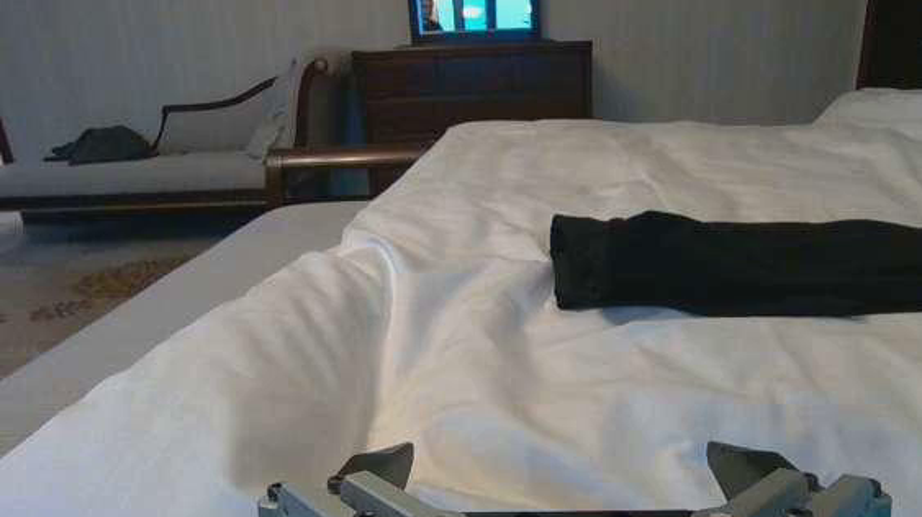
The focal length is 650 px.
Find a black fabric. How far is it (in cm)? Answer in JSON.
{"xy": [100, 144], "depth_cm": 330.3}
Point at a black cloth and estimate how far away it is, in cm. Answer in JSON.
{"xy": [845, 267], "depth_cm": 50.5}
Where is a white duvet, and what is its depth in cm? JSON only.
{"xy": [420, 332], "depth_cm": 47.7}
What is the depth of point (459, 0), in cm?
339.0
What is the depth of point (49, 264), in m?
2.935
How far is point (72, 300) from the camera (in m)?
2.483
